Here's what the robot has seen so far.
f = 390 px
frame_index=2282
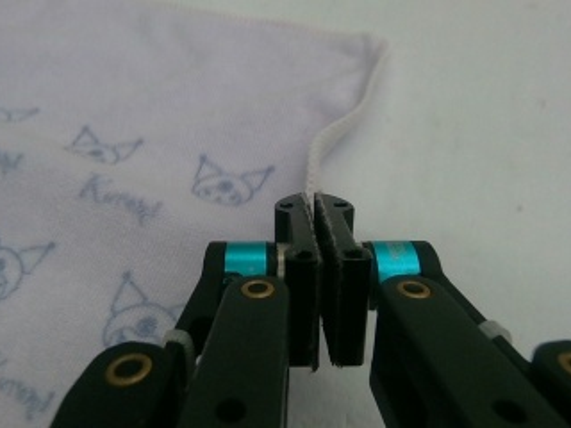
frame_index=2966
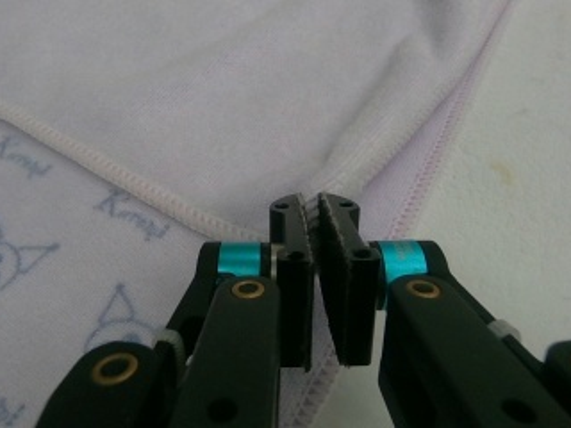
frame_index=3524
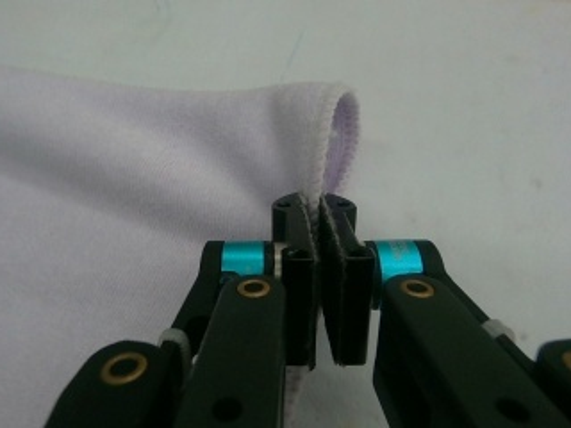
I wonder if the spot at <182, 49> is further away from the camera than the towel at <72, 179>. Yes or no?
yes
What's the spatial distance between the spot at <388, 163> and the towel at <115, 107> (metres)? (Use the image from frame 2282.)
Close to 0.118 m.
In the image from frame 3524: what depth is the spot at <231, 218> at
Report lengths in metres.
0.121 m.
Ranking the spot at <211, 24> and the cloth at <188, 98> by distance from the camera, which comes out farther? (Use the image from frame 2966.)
I'd go with the spot at <211, 24>.
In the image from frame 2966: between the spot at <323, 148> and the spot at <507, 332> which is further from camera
The spot at <323, 148> is deeper.
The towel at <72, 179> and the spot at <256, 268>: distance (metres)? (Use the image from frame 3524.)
Best guess: 0.098 m.
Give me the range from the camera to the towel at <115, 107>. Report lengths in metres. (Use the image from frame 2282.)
Depth: 0.166 m.
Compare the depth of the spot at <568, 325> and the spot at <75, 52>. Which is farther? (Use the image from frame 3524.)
The spot at <75, 52> is the more distant one.
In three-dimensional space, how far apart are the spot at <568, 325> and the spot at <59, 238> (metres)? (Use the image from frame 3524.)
Roughly 0.160 m in a straight line.
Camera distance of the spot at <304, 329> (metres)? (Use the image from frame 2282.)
Depth: 0.080 m.
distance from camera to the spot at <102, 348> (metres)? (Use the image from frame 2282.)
About 0.116 m from the camera.
